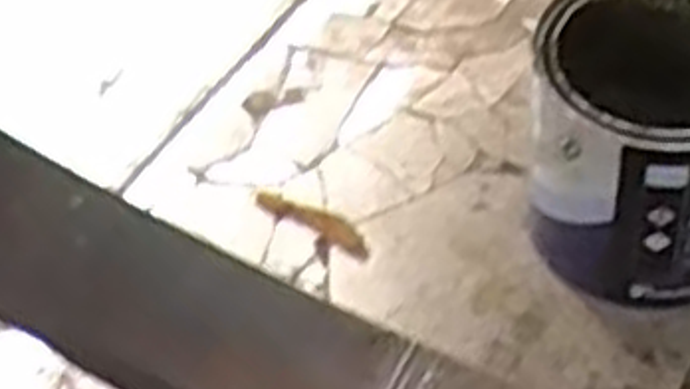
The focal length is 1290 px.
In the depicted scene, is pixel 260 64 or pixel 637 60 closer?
pixel 637 60

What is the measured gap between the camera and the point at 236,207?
89.1cm

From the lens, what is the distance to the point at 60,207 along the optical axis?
0.509m

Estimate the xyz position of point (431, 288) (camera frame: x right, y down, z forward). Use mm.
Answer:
(55, 60, 825)

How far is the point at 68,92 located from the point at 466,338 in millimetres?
364

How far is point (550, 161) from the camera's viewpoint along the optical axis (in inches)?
29.17

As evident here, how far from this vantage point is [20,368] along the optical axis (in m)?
0.811

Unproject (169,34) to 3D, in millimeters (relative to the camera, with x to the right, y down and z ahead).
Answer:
(-136, -123, 999)

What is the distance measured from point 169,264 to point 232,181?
0.406 meters

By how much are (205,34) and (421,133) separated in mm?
201

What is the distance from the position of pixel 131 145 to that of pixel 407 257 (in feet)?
0.763

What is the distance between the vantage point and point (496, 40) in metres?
0.958

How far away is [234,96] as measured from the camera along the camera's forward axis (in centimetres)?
96.2

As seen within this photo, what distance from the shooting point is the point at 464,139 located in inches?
35.41

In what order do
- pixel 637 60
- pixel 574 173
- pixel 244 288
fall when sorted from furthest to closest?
pixel 637 60
pixel 574 173
pixel 244 288

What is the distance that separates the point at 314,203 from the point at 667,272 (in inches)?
9.65

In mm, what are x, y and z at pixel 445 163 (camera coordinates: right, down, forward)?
(69, -21, 890)

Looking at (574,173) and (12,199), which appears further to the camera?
(574,173)

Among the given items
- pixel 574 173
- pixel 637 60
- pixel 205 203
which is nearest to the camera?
pixel 574 173

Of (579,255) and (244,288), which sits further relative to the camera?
(579,255)

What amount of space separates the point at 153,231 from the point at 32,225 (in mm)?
46

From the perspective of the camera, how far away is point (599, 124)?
0.702 metres

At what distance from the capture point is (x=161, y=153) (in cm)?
93.7
